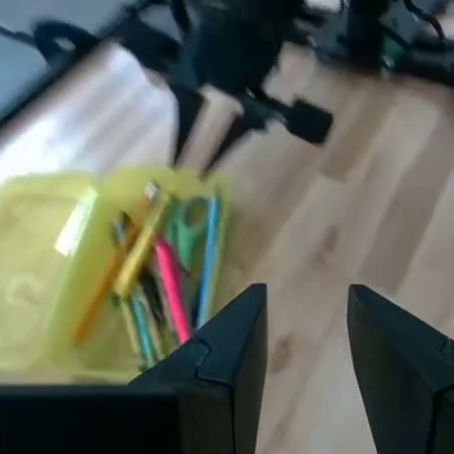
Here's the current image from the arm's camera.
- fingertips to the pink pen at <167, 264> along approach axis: 27.2cm
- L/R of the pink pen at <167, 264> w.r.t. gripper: Left
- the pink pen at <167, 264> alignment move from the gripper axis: Left by 11.6cm, down by 11.1cm
